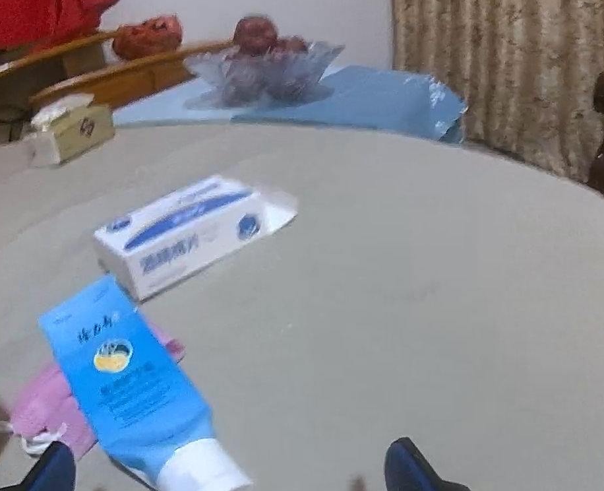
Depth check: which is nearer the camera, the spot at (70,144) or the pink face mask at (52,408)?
The pink face mask at (52,408).
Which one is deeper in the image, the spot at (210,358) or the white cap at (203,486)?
The spot at (210,358).
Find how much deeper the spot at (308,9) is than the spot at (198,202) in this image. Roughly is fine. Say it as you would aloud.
One thousand six hundred seventeen millimetres.
